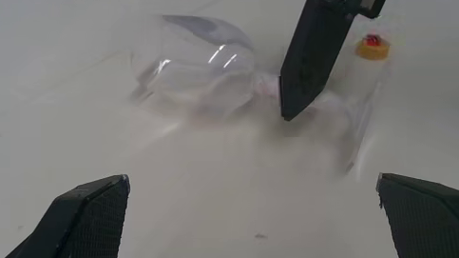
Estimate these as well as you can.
Q1. Is the yellow cap near (372, 48) more than 0.61 in in width? Reply YES or NO.
A1. YES

Q2. Find the distance between the yellow cap near (372, 48) and the camera. (Unit: inches)
A2. 14.0 in

